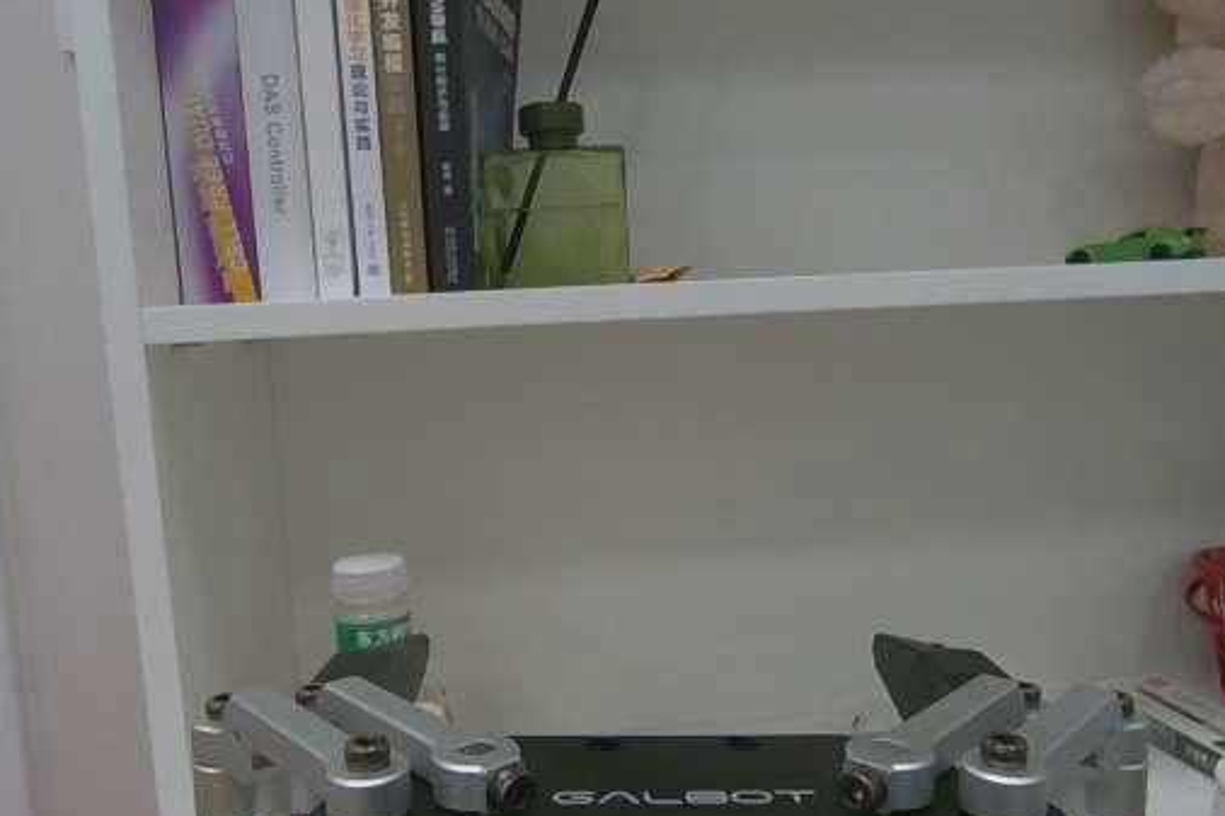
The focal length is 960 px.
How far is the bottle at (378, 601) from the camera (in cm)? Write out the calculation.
Real span ≈ 3.9 cm
Opposite edges: (335, 604), (408, 599)
Span in the image = √((408 − 335)² + (604 − 599)²) = 73 px
Distance = focal length × real span ÷ span in the image = 960 × 3.9 ÷ 73 = 51.3 cm
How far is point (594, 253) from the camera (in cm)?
59.7
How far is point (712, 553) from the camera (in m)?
0.759
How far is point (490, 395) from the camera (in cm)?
73.0
